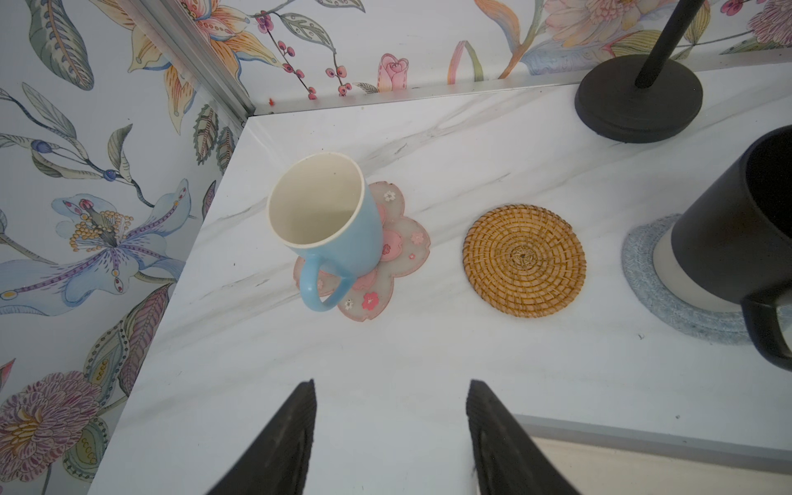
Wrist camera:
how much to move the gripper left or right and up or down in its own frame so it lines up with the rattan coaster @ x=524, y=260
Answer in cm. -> Right by 12.9 centimeters, down by 4.6 centimeters.
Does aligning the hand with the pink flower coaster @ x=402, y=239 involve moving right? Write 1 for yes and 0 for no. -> 1
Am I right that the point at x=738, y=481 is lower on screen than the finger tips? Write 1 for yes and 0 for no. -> 1.
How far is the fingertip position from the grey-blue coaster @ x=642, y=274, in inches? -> ~10.2 inches.
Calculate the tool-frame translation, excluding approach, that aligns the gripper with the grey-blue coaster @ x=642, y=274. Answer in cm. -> Right by 21.6 centimeters, down by 4.3 centimeters.
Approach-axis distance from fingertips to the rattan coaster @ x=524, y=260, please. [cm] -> ~16.4 centimeters.
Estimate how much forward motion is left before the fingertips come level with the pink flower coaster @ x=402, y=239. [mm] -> ~211 millimeters.
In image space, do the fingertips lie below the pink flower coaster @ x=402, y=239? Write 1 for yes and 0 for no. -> 1.
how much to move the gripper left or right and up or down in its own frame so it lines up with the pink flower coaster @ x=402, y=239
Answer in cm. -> Right by 1.5 centimeters, down by 4.8 centimeters.
